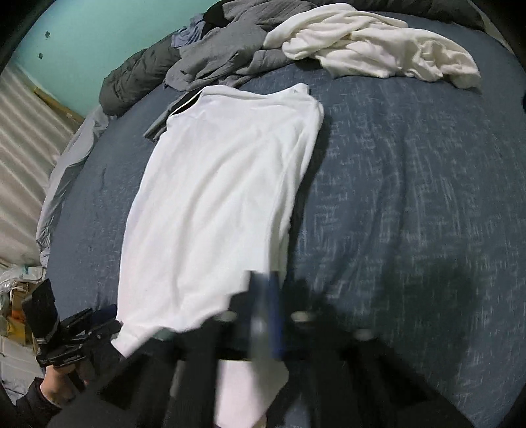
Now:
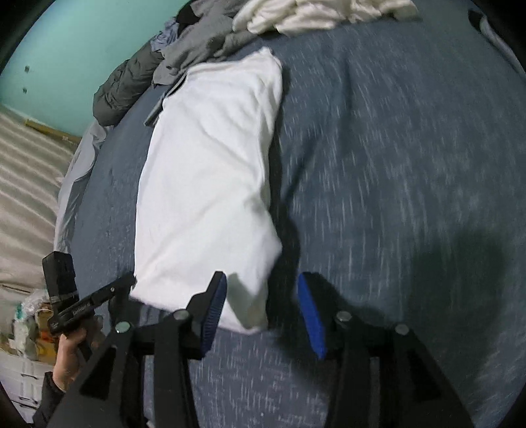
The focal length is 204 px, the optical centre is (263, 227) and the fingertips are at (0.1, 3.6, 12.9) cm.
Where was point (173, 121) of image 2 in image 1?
[175, 149]
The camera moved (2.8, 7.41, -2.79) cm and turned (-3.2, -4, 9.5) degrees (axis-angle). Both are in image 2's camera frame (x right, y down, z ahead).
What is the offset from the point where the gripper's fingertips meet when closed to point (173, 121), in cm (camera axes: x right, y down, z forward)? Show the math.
In image 1: (175, 149)
Lens distortion: too large to triangulate
Depth by eye ≈ 24.7 cm
Right of the camera ≈ -13.2 cm
Down from the camera ≈ -15.5 cm
Offset = (right, down, depth) − fingertips = (-13.2, -15.5, 24.7) − (0.1, 3.6, 12.9) = (-13.3, -19.1, 11.8) cm
Between the fingers? no
